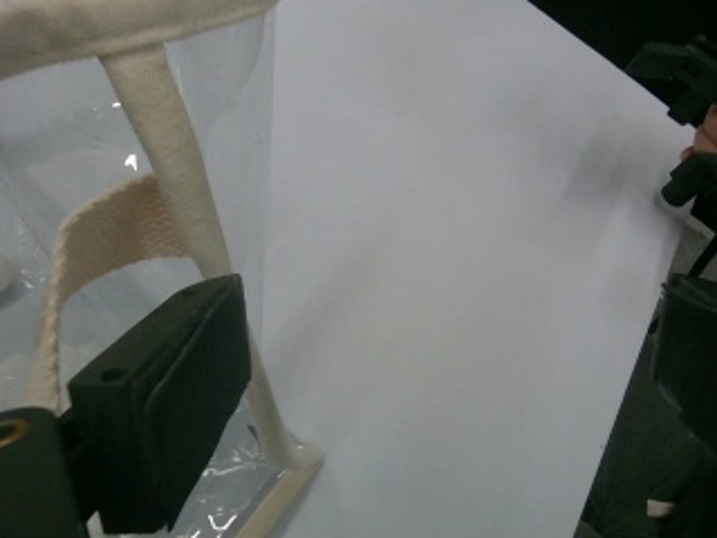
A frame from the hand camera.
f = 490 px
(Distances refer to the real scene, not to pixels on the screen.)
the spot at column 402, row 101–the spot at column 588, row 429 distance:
27.6 cm
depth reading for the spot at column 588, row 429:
29.2 cm
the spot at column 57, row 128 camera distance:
29.4 cm
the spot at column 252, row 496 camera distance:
22.7 cm
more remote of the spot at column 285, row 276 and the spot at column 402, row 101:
the spot at column 402, row 101
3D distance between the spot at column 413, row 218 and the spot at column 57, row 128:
21.9 cm
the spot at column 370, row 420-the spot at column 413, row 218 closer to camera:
the spot at column 370, row 420
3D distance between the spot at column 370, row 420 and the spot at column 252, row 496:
6.8 cm
